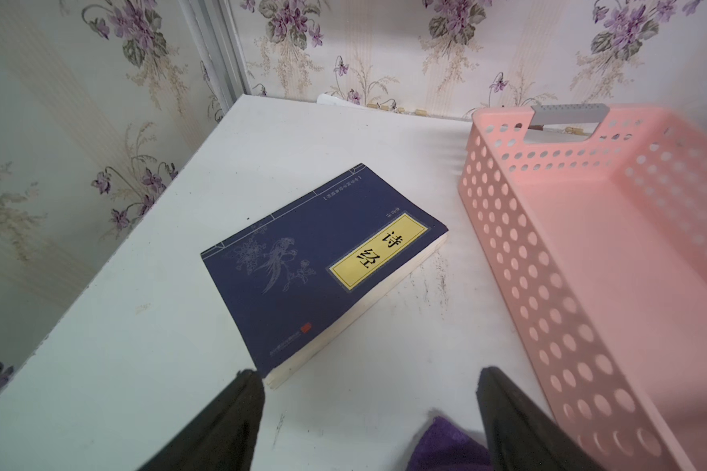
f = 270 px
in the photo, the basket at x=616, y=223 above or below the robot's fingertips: Above
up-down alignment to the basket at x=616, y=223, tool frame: Down by 3.4 cm
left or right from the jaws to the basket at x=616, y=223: Right
